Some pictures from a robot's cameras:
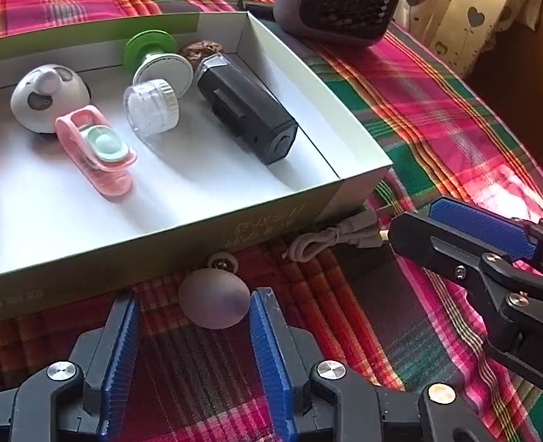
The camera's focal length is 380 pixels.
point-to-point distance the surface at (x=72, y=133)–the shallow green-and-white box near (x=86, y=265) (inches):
2.8
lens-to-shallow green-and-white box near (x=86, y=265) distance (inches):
4.1
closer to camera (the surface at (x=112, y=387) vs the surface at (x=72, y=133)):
surface at (x=112, y=387)
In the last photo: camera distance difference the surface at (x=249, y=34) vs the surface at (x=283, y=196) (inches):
3.7
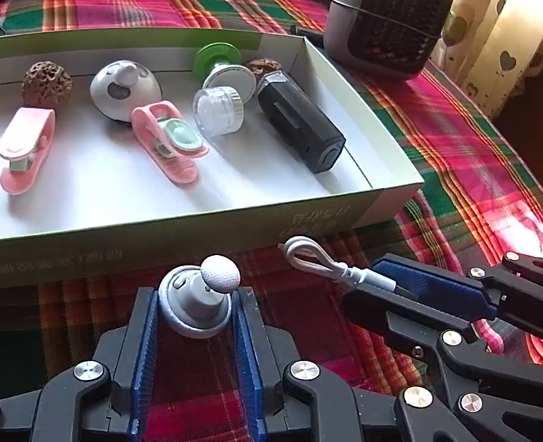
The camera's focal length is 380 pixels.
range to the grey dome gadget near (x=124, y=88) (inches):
7.2
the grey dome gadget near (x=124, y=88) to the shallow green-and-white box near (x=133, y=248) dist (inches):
4.0
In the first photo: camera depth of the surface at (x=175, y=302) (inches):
5.5
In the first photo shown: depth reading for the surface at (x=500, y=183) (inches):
11.1
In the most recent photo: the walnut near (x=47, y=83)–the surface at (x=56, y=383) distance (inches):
6.3
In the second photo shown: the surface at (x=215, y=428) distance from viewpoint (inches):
4.8
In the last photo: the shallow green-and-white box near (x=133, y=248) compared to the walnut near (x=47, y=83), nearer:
shallow green-and-white box
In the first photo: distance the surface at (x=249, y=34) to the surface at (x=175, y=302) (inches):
7.3
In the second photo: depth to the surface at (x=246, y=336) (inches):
3.8
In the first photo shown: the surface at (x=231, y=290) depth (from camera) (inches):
5.1
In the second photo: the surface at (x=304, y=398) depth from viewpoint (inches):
3.0
